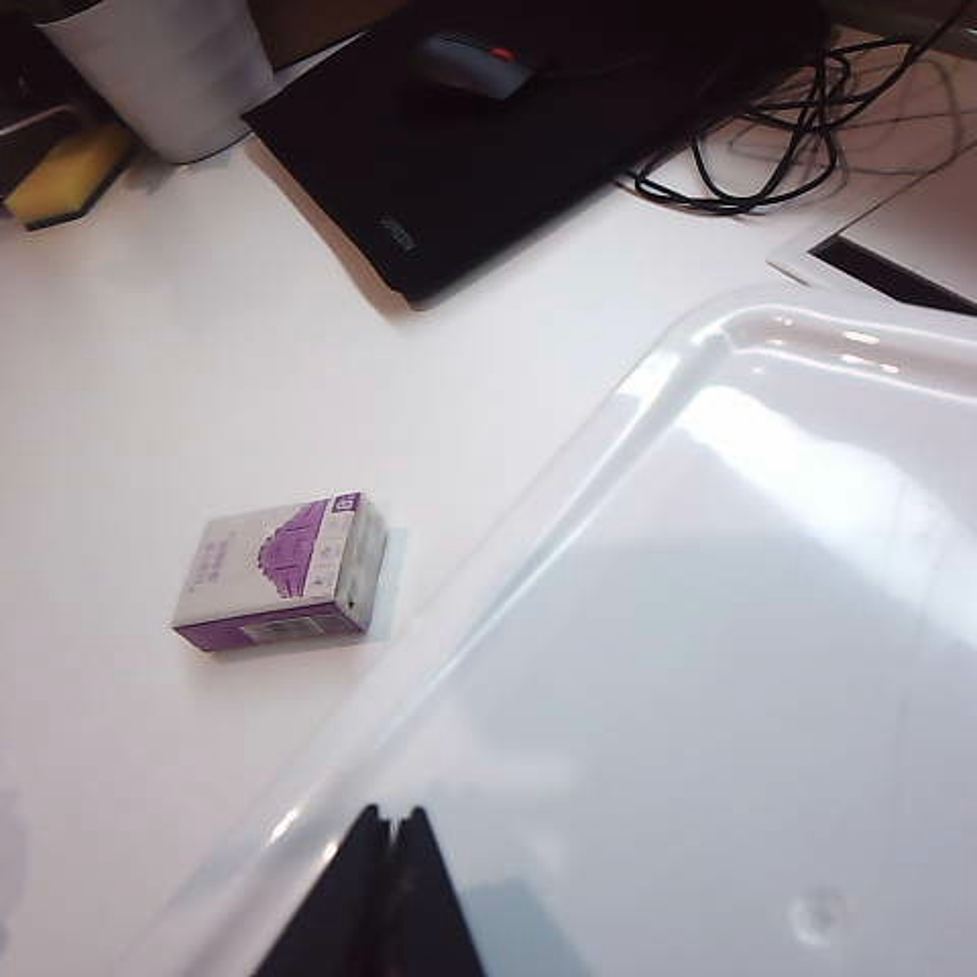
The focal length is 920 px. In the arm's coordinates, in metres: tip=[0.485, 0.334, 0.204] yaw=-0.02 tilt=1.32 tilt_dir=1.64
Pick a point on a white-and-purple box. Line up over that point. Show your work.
White-and-purple box: pixel (279, 577)
Going straight down, the gripper lands: below the picture
Gap right in the picture ~ -0.130 m
Gap up in the picture ~ 0.175 m
Picture right, in the arm's axes = (cos(yaw), sin(yaw)) = (cos(-0.02), sin(-0.02)) = (1.000, -0.020)
Picture up, in the arm's axes = (-sin(yaw), cos(yaw)) = (0.020, 1.000)
Move = gap right * picture right + gap up * picture up = -0.130 * (1.000, -0.020) + 0.175 * (0.020, 1.000) = (-0.127, 0.178) m
Goal = tip + move = (0.485, 0.334) + (-0.127, 0.178) = (0.358, 0.512) m
Length of the move = sqrt((-0.127)**2 + 0.178**2) = 0.219 m
Lined up to begin with (within 0.02 m)? 0.219 >= 0.02, so no
